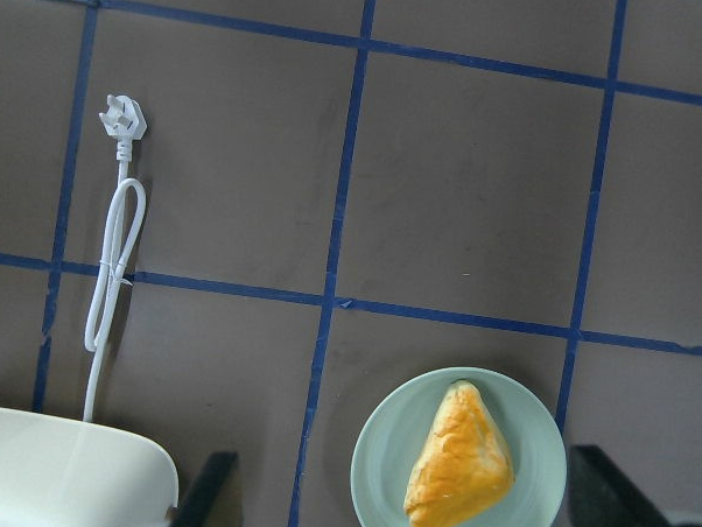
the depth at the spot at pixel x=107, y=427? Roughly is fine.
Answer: Approximately 19 inches.
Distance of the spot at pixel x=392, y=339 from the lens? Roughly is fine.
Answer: Approximately 20 inches.
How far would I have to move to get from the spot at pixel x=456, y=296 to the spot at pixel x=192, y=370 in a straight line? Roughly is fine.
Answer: Approximately 10 inches.
